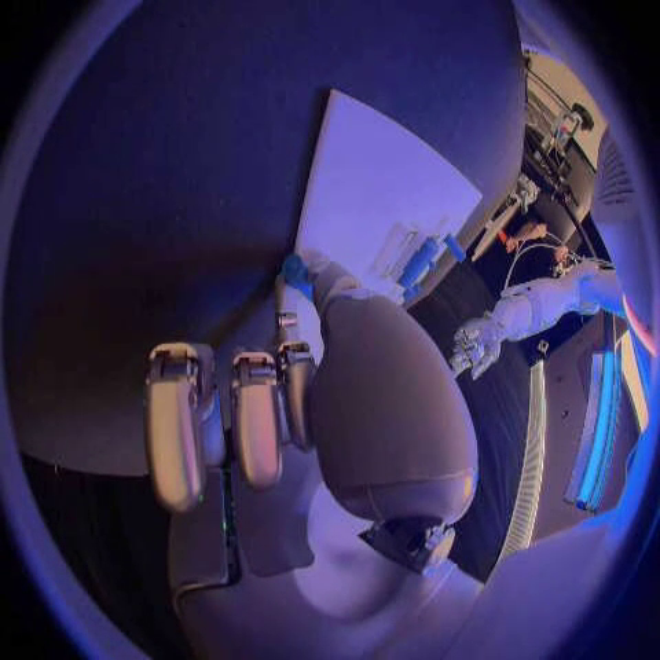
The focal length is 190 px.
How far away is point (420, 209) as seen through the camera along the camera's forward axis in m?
0.168

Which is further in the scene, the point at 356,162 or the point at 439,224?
the point at 439,224

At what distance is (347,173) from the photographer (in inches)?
3.71

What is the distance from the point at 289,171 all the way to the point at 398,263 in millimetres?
161

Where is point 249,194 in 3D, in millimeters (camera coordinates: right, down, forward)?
(-35, -50, 73)

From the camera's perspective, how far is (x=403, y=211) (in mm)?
153

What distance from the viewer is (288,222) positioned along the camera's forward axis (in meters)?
0.099

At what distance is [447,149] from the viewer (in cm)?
11.7

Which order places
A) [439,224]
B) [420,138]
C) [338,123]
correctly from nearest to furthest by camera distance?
[338,123] < [420,138] < [439,224]

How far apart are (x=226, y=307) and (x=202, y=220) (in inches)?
2.21

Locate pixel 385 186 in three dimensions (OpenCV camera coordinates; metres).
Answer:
(0.044, -0.085, 0.118)

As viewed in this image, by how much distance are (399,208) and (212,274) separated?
15.4cm

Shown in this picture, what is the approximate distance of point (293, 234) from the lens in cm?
10.9

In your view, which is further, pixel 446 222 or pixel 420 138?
pixel 446 222

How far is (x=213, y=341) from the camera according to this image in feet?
0.424

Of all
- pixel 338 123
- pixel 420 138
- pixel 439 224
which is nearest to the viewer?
pixel 338 123

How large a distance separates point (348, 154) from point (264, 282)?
8.4cm

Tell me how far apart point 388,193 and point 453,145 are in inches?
3.46

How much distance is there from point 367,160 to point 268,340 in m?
0.151

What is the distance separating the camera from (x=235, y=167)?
60 millimetres

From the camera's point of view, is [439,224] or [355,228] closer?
[355,228]

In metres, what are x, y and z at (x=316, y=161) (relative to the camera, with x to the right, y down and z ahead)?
(-0.005, -0.068, 0.079)

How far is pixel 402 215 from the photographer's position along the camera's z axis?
6.17 inches
